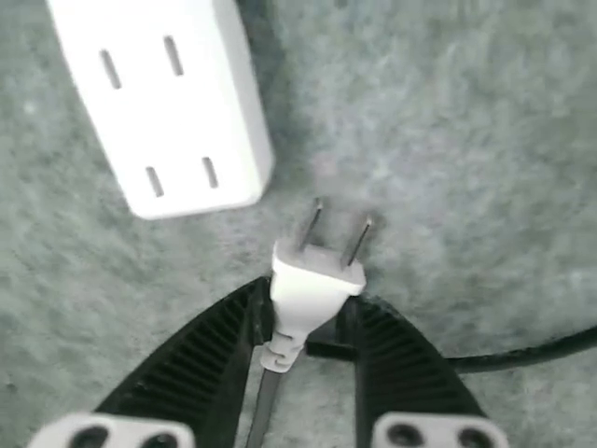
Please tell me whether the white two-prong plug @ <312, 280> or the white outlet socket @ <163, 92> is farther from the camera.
the white two-prong plug
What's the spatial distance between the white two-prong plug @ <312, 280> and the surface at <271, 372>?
roughly 0.04 m
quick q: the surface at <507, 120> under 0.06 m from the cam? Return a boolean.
false
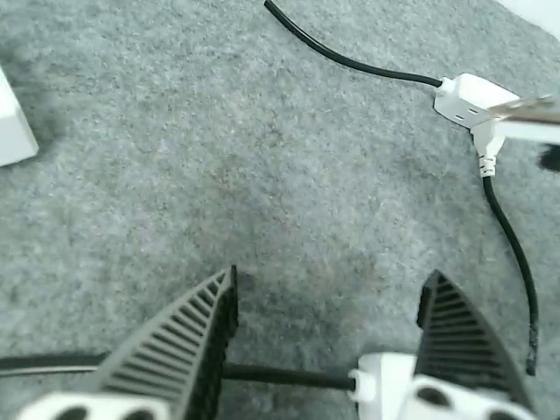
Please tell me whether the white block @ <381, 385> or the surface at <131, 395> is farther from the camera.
the white block @ <381, 385>
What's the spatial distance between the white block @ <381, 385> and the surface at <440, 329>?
roughly 0.08 m
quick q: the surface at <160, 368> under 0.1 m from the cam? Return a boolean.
true
